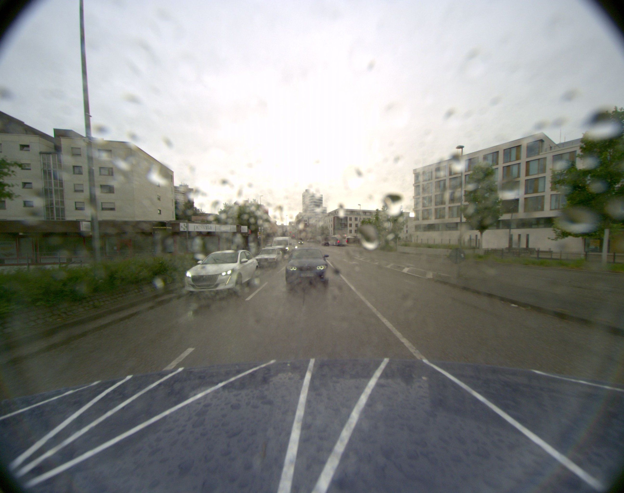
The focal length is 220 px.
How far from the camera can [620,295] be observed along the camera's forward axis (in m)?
6.41

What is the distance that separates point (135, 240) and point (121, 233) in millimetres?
1277

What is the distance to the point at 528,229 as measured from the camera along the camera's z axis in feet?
134

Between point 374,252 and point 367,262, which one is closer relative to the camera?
point 367,262

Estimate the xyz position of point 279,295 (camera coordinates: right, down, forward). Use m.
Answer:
(-1.11, 1.55, 7.30)

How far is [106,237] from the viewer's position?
2577cm

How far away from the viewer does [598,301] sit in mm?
5748

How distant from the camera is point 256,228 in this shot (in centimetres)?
4768

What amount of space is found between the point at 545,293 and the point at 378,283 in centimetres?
497

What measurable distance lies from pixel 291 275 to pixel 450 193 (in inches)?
2186

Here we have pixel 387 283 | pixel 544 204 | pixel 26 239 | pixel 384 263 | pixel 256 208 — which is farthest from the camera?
pixel 256 208

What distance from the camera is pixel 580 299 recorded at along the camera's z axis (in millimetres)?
6099

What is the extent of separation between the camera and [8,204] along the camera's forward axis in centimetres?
453

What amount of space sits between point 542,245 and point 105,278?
5797cm

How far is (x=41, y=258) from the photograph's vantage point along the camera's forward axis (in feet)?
67.3

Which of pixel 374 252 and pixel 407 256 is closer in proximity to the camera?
pixel 407 256

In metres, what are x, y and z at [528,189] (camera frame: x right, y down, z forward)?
(39.18, -10.91, 39.96)

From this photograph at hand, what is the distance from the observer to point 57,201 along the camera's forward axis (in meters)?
34.7

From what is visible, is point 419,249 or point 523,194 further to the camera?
point 523,194

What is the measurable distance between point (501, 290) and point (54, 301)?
38.9 feet

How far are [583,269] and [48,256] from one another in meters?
36.0

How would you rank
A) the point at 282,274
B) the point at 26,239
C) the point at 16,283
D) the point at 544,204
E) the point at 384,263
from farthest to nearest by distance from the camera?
the point at 544,204, the point at 26,239, the point at 384,263, the point at 282,274, the point at 16,283

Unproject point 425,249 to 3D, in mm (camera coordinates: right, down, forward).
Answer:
(12428, -2, 24171)
